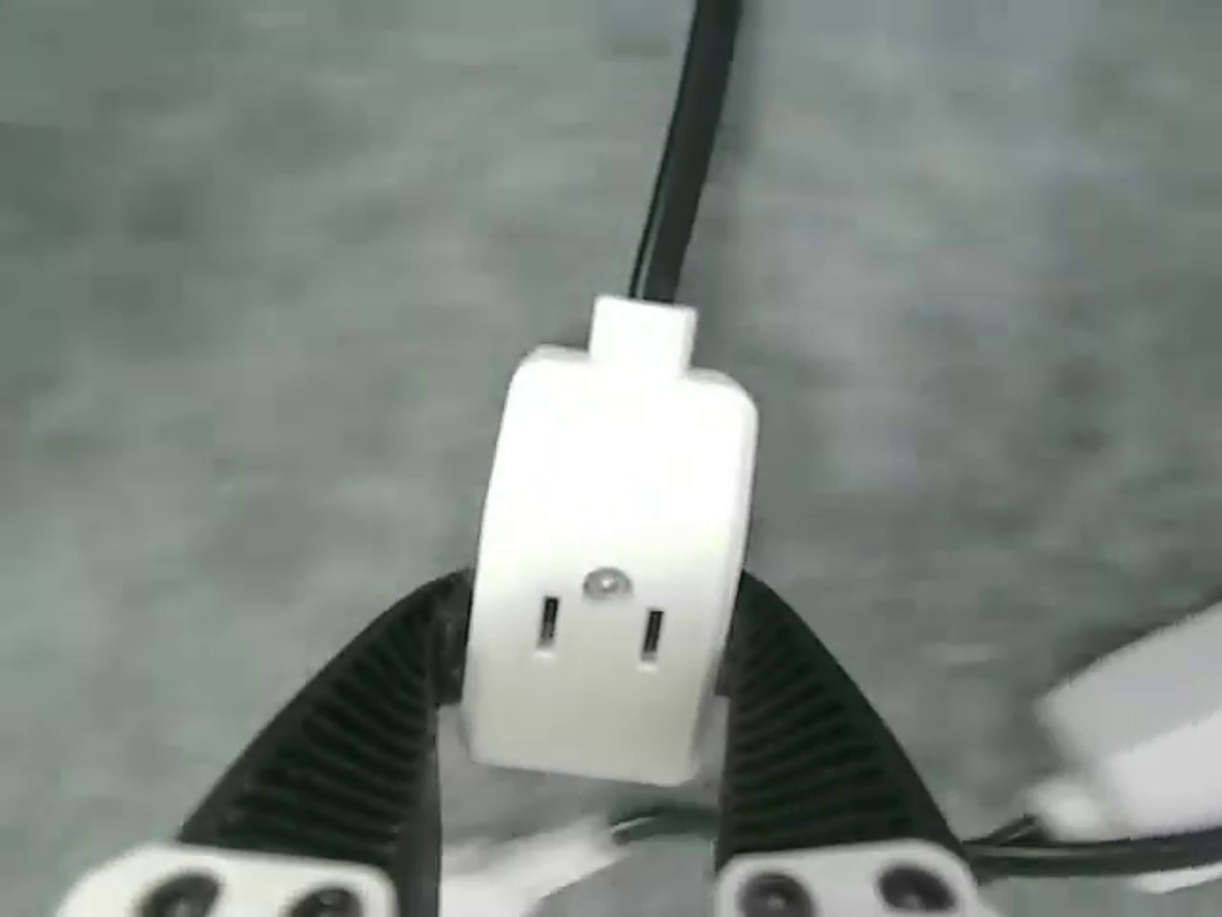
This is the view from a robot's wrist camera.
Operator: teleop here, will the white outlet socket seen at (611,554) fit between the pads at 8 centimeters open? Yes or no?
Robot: yes
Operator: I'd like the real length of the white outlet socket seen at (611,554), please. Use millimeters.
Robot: About 58 millimeters, I think.
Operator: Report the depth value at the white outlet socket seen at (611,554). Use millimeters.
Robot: About 104 millimeters.
